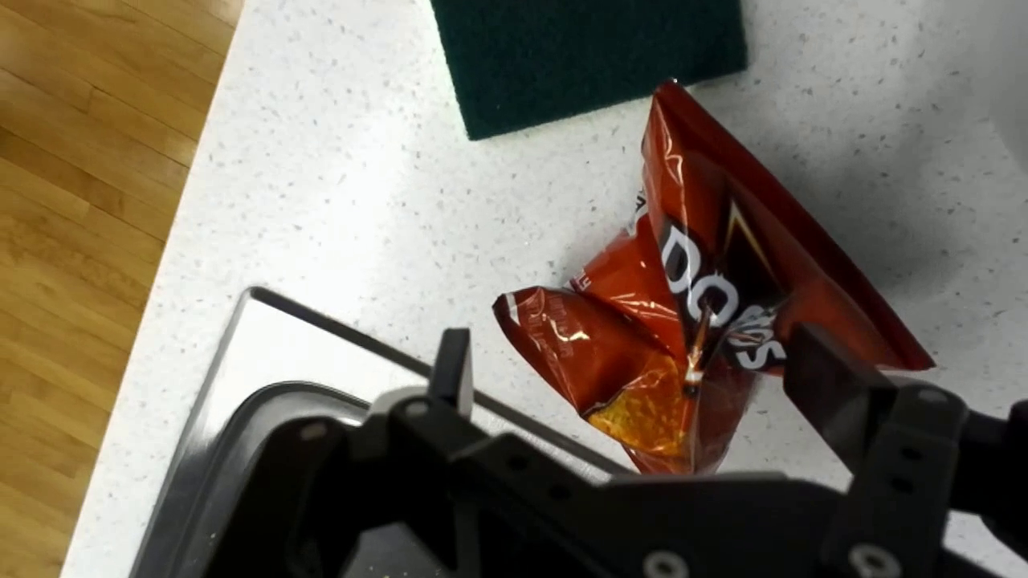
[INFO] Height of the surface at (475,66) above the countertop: 0.7 inches
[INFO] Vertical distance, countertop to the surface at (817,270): 2.4 inches
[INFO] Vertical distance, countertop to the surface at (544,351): 1.9 inches
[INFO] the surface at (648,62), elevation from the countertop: 0.7 inches
